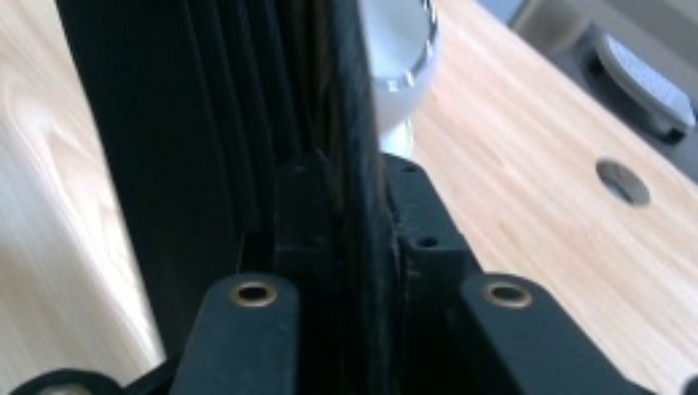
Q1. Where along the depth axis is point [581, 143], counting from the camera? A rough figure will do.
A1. 0.51 metres

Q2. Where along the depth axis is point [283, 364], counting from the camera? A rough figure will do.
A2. 0.06 metres

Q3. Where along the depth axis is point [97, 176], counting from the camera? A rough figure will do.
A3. 0.30 metres

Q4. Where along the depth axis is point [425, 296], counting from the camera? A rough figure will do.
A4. 0.08 metres

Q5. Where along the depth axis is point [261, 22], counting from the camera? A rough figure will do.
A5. 0.16 metres

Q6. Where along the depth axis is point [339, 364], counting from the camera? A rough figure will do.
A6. 0.09 metres

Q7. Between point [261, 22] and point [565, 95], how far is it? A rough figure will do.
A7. 0.46 metres

